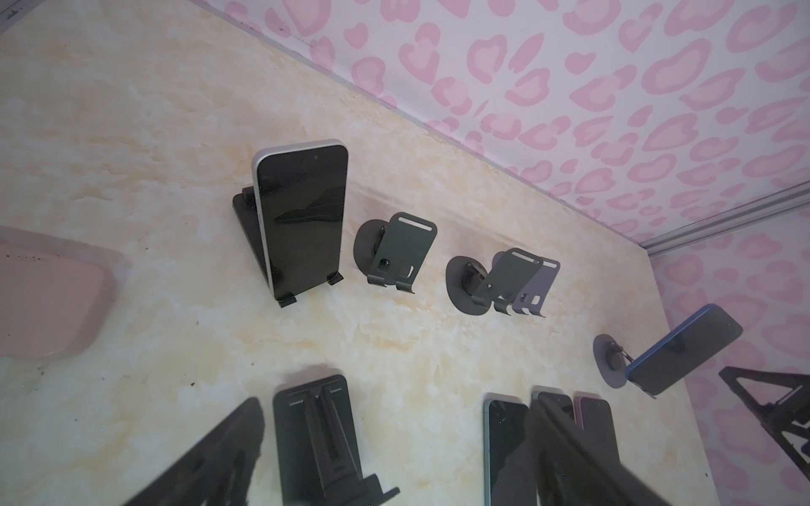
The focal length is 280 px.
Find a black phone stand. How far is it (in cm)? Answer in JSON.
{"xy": [507, 280], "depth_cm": 34.9}
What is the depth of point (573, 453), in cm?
7.2
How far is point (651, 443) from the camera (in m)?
0.47
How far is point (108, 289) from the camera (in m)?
0.23
